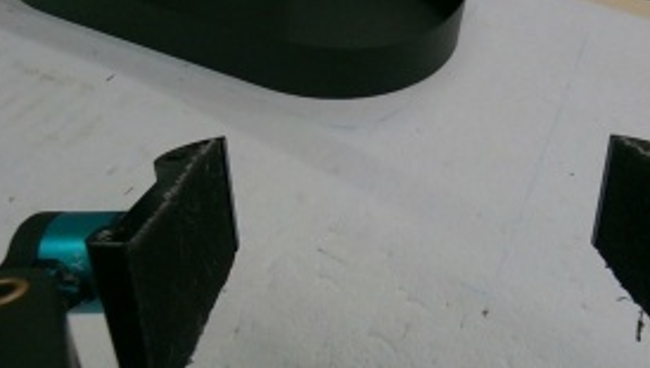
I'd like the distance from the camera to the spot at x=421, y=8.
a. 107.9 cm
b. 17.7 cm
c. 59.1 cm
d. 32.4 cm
d
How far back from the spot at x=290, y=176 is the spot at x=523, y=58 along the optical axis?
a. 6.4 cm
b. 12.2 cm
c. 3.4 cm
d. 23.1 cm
a
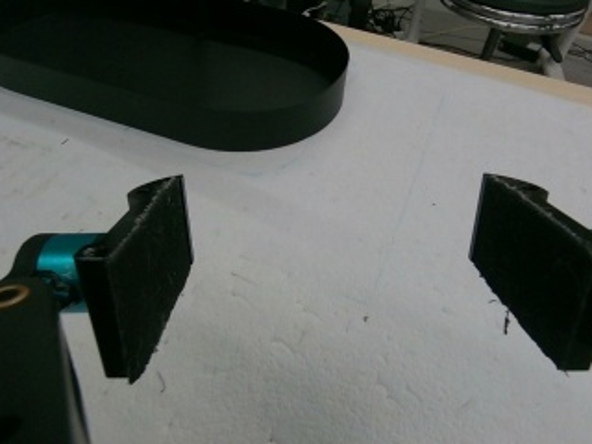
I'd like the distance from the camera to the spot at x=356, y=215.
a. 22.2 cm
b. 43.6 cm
a
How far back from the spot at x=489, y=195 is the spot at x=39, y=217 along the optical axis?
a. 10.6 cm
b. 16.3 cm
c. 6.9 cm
a
